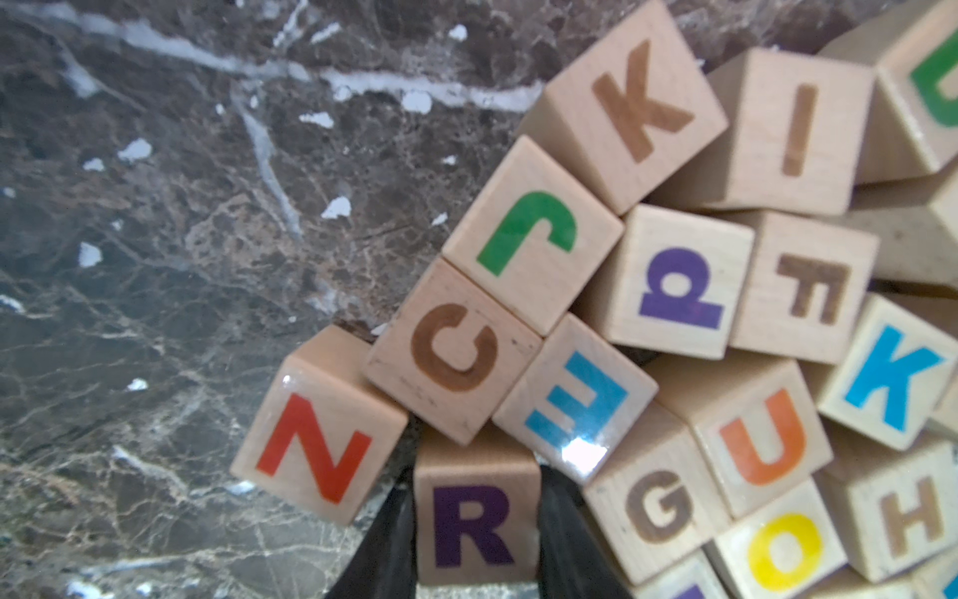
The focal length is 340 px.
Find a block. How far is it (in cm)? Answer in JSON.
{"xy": [324, 410], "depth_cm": 7.2}
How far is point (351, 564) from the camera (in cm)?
6.2
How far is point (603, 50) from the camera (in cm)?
6.8
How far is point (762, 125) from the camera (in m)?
0.072
